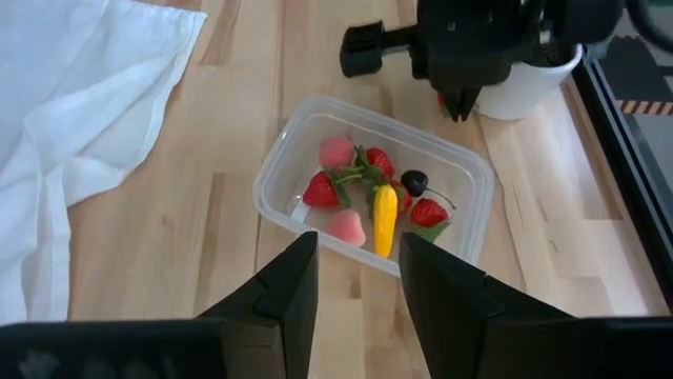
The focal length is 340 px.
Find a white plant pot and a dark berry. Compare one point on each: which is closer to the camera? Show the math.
White plant pot: pixel (526, 94), depth ≈ 34.9 cm
Dark berry: pixel (414, 181), depth ≈ 30.6 cm
Depths: 30.6 < 34.9
Answer: dark berry
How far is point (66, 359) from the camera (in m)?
0.035
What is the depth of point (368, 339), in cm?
26.6
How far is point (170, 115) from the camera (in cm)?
33.6
